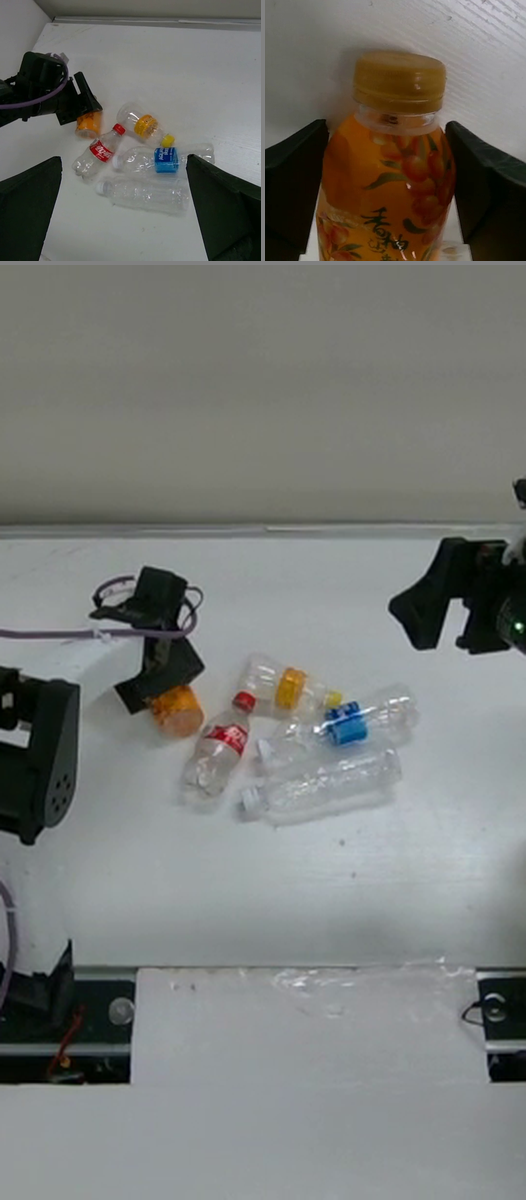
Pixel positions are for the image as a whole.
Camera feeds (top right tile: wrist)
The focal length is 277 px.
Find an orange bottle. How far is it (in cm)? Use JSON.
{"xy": [387, 190], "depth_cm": 10.5}
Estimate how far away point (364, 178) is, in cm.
10.6
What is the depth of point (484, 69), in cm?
15.1
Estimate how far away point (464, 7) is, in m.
0.136
